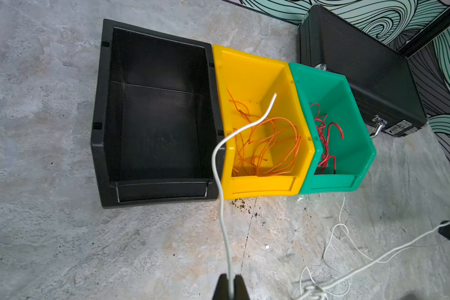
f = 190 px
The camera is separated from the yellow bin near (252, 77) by 29.2 centimeters.
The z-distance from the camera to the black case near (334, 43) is 38.9 centimeters.
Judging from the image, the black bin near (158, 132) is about 18.1 centimeters long.
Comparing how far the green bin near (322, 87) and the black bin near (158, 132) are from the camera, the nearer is the black bin.
